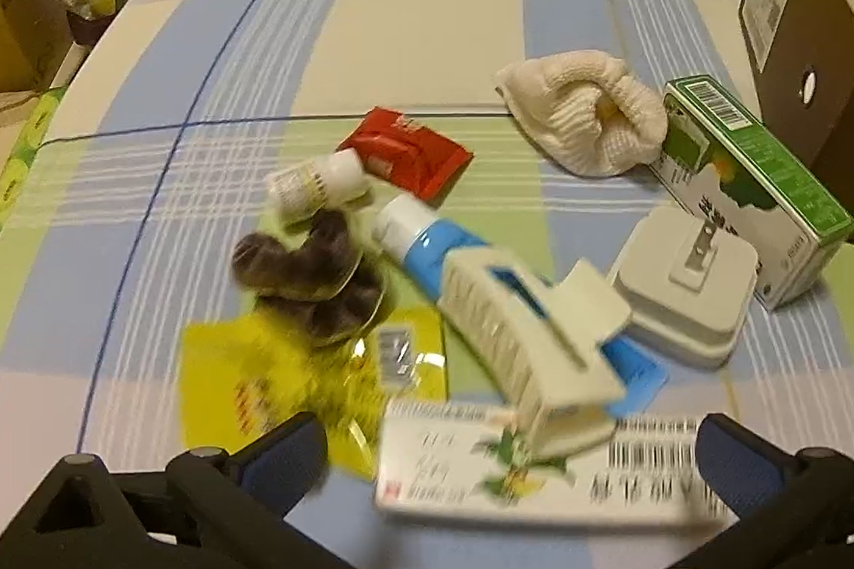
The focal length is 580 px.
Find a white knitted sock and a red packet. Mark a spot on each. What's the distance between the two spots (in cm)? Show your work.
White knitted sock: at (577, 105), depth ≈ 28.2 cm
Red packet: at (395, 148), depth ≈ 28.9 cm
Gap in the image plane ≈ 9.4 cm
Depth gap = 28.9 − 28.2 = 0.7 cm
Distance = √(gap in the image plane² + depth gap²) = √(9.4² + 0.7²) = 9.4 cm
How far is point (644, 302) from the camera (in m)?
0.241
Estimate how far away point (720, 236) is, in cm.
25.7
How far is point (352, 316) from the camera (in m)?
0.237
